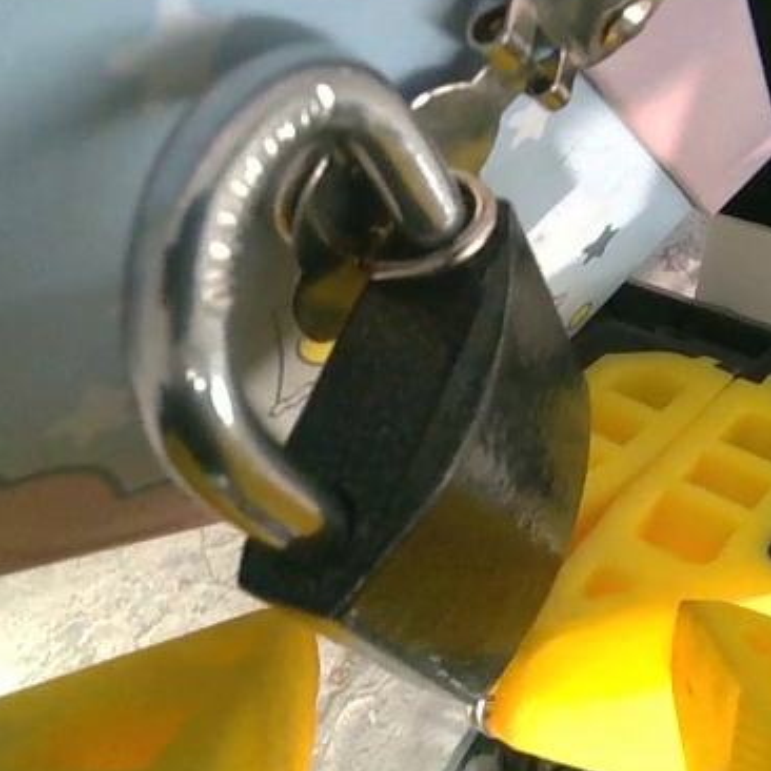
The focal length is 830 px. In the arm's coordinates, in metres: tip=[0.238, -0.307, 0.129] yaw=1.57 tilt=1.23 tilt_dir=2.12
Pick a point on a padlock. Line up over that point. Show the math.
Padlock: at (411, 517)
Where the gripper would land: (491, 651)
Error right in the picture ≈ -0.032 m
Error up in the picture ≈ 0.020 m
Picture right, in the arm's axes = (cos(yaw), sin(yaw)) = (cos(1.57), sin(1.57)) = (0.001, 1.000)
Picture up, in the arm's axes = (-sin(yaw), cos(yaw)) = (-1.000, 0.001)
Move = error right * picture right + error up * picture up = -0.032 * (0.001, 1.000) + 0.020 * (-1.000, 0.001) = (-0.020, -0.032) m
Goal = tip + move = (0.238, -0.307) + (-0.020, -0.032) = (0.218, -0.339) m
Length of the move = sqrt((-0.020)^2 + (-0.032)^2) = 0.038 m
Lined up already (within 0.02 m)? 0.038 >= 0.02, so no
